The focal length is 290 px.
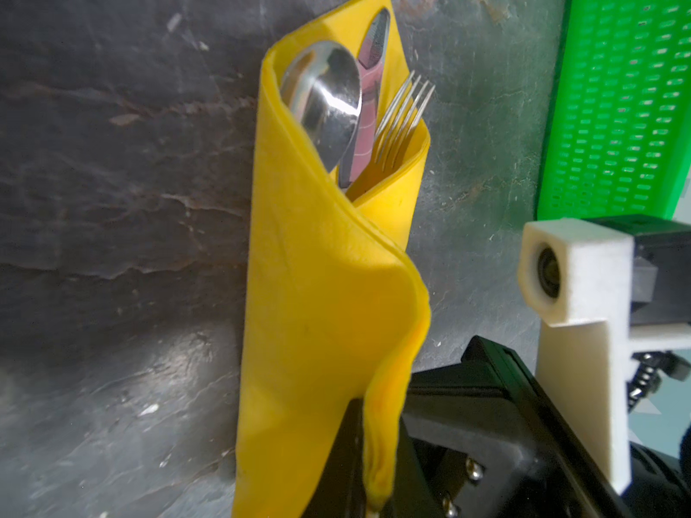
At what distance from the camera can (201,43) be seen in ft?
0.282

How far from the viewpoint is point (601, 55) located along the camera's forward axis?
0.201 meters

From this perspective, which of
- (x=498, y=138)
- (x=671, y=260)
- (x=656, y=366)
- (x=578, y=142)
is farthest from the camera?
(x=578, y=142)

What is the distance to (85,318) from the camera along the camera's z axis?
8.7 centimetres

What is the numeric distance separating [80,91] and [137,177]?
2.1 centimetres

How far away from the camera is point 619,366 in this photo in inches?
3.50

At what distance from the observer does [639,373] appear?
4.17 inches

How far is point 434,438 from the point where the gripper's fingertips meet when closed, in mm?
34

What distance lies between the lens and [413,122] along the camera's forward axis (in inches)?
5.49

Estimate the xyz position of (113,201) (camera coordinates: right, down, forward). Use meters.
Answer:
(-0.062, -0.015, 0.084)

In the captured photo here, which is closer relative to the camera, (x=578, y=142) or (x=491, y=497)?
(x=491, y=497)

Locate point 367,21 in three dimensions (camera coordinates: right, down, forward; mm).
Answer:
(9, -88, 112)

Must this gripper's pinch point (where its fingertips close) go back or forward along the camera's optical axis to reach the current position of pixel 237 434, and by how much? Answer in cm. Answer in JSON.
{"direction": "forward", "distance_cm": 3.0}

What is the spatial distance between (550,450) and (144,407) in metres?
0.142

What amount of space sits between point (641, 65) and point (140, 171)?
30.0 centimetres

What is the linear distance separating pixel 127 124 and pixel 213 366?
0.078 m

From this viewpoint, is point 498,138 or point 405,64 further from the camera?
point 498,138

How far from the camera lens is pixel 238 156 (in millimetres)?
100

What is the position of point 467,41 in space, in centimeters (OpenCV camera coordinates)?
(6.9, -11.5, 15.5)

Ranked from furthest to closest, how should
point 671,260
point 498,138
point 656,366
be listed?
point 498,138
point 656,366
point 671,260

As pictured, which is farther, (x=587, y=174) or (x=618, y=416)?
(x=587, y=174)

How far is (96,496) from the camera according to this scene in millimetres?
101

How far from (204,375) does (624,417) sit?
0.488 ft

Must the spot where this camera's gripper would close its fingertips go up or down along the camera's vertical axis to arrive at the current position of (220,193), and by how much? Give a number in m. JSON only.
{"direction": "up", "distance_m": 0.069}

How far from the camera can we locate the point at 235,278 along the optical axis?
0.360 feet

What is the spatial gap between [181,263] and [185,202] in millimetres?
18

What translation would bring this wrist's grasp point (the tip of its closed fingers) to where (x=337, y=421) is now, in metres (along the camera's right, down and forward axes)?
(-0.010, 0.000, -0.001)
